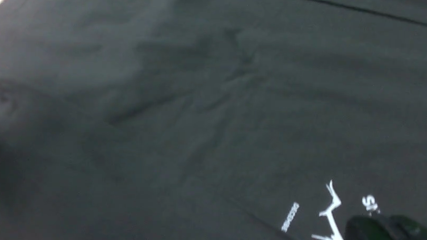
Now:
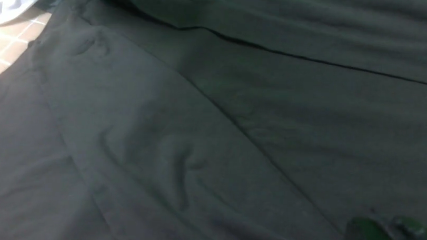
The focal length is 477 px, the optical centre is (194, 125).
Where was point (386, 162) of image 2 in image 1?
[387, 106]
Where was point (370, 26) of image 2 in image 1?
out of view
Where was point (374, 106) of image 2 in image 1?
[377, 48]
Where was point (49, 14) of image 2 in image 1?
out of view
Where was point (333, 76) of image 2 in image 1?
[337, 17]
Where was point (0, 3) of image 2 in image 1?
out of view
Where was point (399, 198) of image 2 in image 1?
[399, 142]
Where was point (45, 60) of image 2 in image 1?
out of view
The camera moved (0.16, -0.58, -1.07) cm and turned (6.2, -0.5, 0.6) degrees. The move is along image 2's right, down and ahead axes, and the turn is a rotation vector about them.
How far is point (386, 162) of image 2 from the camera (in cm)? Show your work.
Match in image 1: (387, 106)
Lens distortion: small
With the camera's turn undone = (387, 106) rotated by (-6.2, 0.5, -0.6) degrees = (392, 156)
Disparity in x = 392 - 386 = 6 px, too small to triangulate
Estimated depth ≈ 42.2 cm
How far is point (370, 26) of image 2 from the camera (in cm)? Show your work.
Match in image 1: out of view, so can't triangulate
Estimated depth ≈ 51.3 cm
